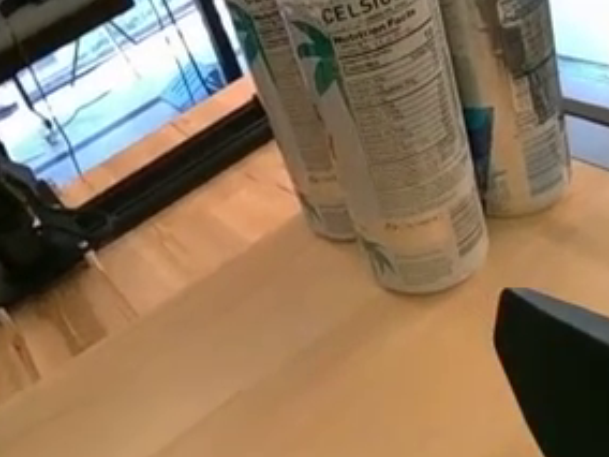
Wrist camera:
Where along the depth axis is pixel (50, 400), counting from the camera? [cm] 34.3 cm
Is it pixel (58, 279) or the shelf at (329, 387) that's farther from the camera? Pixel (58, 279)
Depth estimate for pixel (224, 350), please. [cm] 34.1 cm
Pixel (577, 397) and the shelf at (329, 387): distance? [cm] 21.8 cm
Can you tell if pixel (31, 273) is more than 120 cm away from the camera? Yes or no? No
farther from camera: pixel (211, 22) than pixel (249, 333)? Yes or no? Yes
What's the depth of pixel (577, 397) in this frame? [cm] 9.6 cm
